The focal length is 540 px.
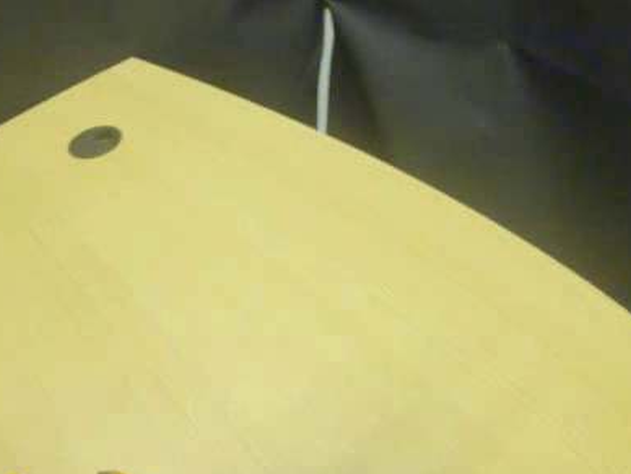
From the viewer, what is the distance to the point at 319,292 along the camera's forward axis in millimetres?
309

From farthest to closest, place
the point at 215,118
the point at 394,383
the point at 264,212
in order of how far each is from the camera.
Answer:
the point at 215,118 → the point at 264,212 → the point at 394,383

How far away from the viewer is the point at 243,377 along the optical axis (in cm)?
26.4

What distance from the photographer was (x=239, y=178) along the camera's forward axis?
0.400 m

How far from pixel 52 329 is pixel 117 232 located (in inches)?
3.98

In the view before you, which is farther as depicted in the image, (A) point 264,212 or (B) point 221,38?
(B) point 221,38

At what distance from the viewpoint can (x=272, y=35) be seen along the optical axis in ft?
2.060

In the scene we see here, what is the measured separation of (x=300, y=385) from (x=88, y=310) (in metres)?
0.143

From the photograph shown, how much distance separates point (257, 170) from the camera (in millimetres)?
406

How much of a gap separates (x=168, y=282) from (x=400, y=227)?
0.160 meters

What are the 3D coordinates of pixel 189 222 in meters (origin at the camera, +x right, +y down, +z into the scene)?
(-0.089, -0.012, 0.360)

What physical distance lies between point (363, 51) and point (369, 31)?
0.101 ft

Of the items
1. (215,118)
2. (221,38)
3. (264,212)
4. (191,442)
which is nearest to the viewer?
(191,442)

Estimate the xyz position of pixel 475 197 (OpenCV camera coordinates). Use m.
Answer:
(0.202, -0.052, 0.618)

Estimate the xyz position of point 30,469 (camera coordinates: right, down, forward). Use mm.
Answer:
(-131, 136, 209)

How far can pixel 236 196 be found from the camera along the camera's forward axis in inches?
15.06

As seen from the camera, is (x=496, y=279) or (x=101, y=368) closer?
(x=101, y=368)

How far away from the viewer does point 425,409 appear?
0.251 metres

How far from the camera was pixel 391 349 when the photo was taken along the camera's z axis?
0.279 metres

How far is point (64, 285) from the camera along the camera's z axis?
1.026ft

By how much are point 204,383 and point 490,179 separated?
0.456 metres

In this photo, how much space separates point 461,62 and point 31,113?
495 millimetres

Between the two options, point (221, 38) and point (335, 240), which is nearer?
point (335, 240)
